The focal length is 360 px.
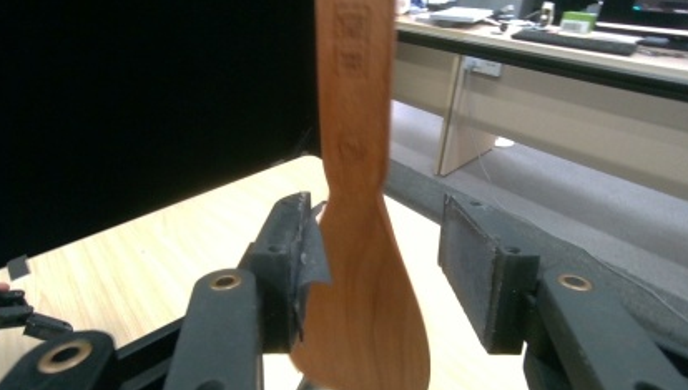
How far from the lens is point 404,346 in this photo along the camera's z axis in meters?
0.141

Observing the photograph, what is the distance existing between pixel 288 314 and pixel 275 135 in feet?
4.466

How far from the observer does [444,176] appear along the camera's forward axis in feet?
6.611

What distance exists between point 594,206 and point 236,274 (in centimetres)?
217.4

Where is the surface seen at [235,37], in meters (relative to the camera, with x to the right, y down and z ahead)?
(-0.333, -0.484, 1.102)

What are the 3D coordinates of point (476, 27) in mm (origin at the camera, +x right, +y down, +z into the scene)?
(618, -785, 1683)

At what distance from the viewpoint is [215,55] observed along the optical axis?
3.532 feet

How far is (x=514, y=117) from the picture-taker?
5.259 feet

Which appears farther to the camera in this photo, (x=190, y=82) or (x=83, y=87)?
(x=190, y=82)

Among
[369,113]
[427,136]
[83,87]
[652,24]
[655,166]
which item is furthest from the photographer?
[427,136]

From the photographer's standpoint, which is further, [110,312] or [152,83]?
[152,83]

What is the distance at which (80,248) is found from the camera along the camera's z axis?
54.9 centimetres

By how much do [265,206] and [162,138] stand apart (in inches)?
23.11

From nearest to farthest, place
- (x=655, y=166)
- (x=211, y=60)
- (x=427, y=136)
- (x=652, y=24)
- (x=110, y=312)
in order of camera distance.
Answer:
(x=110, y=312)
(x=211, y=60)
(x=655, y=166)
(x=652, y=24)
(x=427, y=136)

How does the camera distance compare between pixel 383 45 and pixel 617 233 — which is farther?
pixel 617 233

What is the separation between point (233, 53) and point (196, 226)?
0.722 metres

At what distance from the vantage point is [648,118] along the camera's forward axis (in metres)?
1.263

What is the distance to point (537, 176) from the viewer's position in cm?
203.7

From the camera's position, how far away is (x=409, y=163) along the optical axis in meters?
2.123

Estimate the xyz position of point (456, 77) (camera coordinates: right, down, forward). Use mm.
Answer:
(519, -545, 1667)

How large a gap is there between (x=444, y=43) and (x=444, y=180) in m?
0.924

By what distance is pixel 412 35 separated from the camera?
4.352ft

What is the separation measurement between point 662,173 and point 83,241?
173.7 centimetres
